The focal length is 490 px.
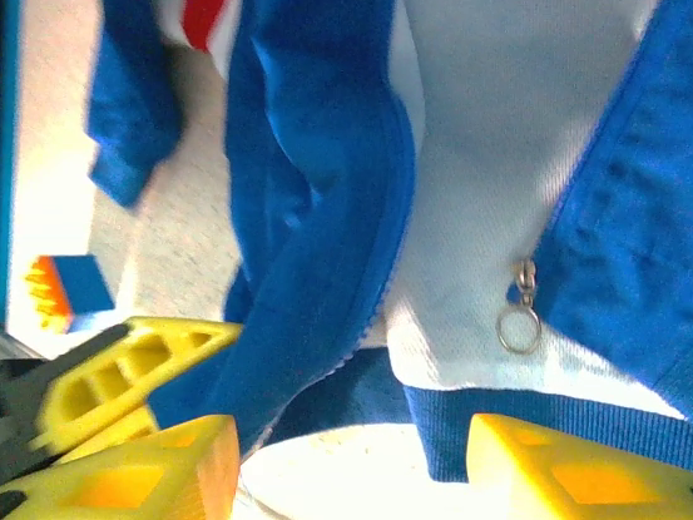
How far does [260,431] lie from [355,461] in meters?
0.150

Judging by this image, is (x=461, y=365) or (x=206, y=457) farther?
(x=461, y=365)

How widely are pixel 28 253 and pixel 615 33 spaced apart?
57.5 cm

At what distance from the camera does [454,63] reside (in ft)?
0.753

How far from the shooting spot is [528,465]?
0.069 metres

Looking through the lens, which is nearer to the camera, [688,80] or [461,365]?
[688,80]

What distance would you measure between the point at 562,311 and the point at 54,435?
0.188 m

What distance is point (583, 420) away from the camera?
0.654ft

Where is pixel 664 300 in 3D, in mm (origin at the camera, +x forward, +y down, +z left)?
(178, 15, -116)

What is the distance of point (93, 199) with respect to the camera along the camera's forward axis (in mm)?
444

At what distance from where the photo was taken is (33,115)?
51.7 cm

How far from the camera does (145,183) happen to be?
1.261 ft

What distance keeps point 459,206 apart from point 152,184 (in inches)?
10.39

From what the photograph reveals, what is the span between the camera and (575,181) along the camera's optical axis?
0.643 feet

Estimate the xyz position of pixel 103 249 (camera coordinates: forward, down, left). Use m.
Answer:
(0.436, -0.009, 0.217)

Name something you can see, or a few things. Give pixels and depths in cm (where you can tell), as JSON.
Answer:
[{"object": "hem", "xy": [444, 427], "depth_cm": 21.6}, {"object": "zipper teeth", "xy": [382, 292]}]

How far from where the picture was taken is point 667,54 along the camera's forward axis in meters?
0.162

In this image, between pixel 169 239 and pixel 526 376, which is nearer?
pixel 526 376
